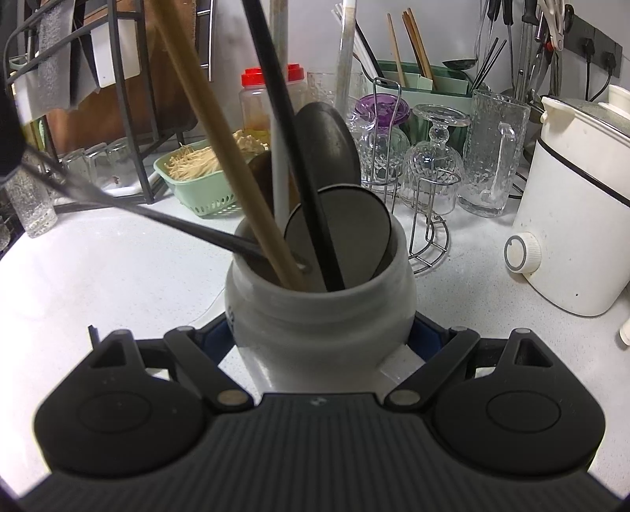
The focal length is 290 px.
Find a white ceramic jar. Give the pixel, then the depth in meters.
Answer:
(319, 315), 0.082 meters

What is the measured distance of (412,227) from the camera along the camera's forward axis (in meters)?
0.322

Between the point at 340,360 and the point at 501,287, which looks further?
the point at 501,287

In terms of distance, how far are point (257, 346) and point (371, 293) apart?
42 mm

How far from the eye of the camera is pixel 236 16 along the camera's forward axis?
0.360 m

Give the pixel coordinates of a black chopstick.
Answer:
[284, 118]

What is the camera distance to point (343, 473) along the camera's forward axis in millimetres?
35

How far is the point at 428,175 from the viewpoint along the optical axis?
287 mm

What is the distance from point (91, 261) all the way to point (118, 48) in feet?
0.933

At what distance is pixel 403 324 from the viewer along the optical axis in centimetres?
9.5

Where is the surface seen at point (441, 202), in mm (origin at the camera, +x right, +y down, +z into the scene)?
(140, -46, 306)

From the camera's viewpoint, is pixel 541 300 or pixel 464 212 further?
pixel 464 212

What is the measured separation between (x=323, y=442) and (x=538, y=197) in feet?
0.940

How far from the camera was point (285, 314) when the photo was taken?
0.084m

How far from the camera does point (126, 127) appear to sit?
1.032 feet

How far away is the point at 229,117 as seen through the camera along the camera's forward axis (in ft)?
1.580

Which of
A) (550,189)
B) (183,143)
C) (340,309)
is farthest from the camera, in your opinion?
(183,143)

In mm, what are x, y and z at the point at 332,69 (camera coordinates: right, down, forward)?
(23, -289, 419)

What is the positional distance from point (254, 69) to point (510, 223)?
41.3 cm

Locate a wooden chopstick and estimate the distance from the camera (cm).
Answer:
(221,150), 6.2 cm
